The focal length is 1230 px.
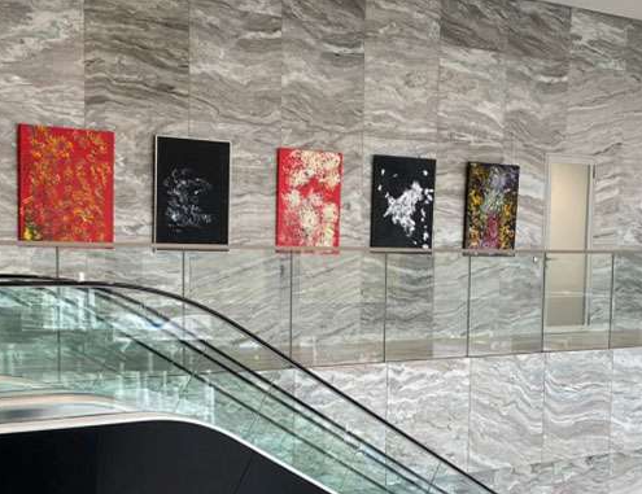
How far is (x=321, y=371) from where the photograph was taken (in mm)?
11772

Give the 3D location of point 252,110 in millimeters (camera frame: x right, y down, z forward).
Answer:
(-738, -1459, 13627)

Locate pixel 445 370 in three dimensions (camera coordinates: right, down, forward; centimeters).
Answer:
(132, 130, 1294)

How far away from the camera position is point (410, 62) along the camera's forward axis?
594 inches

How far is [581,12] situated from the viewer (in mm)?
17119

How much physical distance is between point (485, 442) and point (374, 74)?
4536 millimetres

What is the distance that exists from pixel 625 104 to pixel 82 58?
840cm

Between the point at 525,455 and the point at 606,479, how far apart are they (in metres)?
3.72

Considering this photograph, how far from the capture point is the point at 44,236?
12158 mm

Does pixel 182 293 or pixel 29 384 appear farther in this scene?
pixel 182 293

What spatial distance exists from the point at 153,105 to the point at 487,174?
4.83 metres

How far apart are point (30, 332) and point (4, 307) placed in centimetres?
25

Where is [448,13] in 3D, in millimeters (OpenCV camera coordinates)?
(1574, -2855, 15499)

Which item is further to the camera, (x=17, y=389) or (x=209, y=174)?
(x=209, y=174)

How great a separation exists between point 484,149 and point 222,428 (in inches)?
360

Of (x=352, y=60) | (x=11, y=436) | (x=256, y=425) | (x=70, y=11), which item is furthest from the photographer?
(x=352, y=60)

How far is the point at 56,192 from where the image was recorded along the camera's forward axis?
12.2 m

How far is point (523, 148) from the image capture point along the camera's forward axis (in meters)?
16.4

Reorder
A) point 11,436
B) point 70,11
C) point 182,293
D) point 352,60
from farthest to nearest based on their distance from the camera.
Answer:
point 352,60
point 70,11
point 182,293
point 11,436

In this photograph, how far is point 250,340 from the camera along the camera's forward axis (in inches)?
390

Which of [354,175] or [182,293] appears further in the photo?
[354,175]

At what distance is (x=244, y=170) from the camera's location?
13605mm

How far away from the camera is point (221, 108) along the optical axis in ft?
43.9
